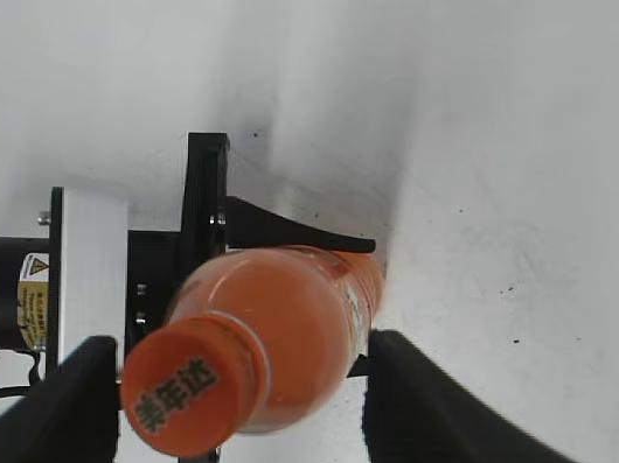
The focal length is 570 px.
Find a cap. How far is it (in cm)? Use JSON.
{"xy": [194, 376], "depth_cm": 11.8}
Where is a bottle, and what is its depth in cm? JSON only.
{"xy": [264, 332], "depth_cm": 14.5}
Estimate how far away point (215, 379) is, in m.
0.117
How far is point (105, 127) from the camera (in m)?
0.388
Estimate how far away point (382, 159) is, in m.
0.339
